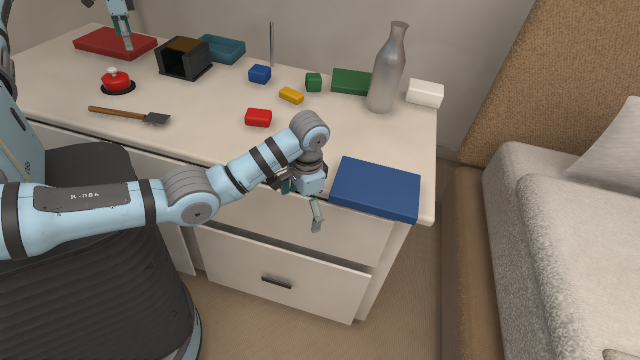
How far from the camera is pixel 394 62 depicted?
0.990 meters

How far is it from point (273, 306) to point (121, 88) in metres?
1.029

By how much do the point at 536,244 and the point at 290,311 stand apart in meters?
0.973

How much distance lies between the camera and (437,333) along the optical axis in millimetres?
1405

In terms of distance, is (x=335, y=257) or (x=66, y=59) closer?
(x=335, y=257)

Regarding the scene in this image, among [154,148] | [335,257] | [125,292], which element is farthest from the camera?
[335,257]

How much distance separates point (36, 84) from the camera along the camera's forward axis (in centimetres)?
104.6

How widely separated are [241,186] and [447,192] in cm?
150.4

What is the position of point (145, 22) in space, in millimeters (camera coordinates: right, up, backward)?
(-1186, 1071, -2195)

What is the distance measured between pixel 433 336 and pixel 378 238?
0.784 m

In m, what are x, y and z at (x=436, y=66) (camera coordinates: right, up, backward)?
(0.679, 0.661, -1.881)

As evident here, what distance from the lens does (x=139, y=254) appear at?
70.6 centimetres

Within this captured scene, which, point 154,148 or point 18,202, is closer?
point 18,202

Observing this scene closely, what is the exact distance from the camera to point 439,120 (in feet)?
6.899

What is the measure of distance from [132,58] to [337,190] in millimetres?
977

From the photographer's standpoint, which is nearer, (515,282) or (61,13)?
(515,282)

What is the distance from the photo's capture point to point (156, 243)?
0.775 m

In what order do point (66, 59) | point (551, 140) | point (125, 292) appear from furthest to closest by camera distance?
point (551, 140) → point (66, 59) → point (125, 292)

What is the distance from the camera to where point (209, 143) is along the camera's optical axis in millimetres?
925

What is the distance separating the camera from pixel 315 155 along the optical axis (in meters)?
0.611

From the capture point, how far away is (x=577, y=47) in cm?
125.6

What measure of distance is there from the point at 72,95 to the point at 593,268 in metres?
1.631

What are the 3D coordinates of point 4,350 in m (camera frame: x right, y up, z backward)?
(-0.653, -0.353, -0.669)
